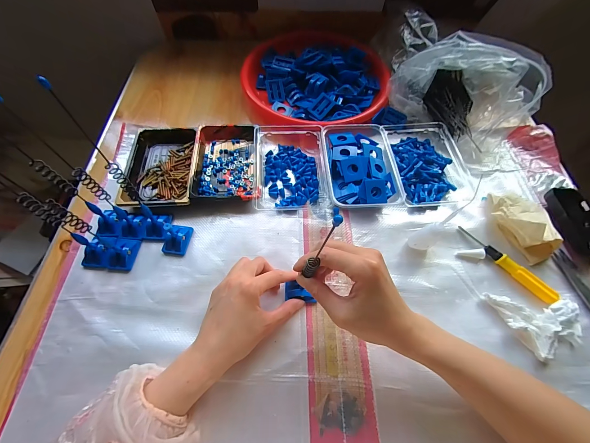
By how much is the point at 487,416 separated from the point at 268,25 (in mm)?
815

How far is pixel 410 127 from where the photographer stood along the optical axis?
50.9 centimetres

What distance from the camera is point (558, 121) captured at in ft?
3.57

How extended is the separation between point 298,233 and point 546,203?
41.0 centimetres

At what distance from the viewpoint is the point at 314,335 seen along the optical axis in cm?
32.5

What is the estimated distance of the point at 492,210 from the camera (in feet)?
1.32

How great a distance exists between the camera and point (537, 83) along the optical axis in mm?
449

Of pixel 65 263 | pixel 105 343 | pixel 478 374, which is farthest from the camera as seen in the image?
pixel 65 263

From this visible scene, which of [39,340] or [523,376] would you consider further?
[39,340]

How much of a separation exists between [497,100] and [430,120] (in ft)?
0.39

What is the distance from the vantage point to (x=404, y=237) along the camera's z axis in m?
0.39

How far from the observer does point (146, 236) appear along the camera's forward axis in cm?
38.1

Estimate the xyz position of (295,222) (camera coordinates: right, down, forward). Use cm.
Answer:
(0.1, 0.2, 40.3)

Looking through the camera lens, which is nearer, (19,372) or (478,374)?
(478,374)

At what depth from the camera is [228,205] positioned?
41.1 cm

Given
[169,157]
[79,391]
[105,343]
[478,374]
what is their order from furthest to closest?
1. [169,157]
2. [105,343]
3. [79,391]
4. [478,374]

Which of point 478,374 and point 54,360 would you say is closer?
point 478,374

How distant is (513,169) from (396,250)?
293 mm

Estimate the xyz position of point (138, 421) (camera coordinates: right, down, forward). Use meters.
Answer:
(-0.134, 0.172, 0.221)

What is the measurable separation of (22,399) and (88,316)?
0.10 meters

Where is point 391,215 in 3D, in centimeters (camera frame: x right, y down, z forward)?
(15.6, -0.9, 41.6)

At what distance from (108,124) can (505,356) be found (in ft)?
2.41

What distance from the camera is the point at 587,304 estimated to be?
0.34 meters
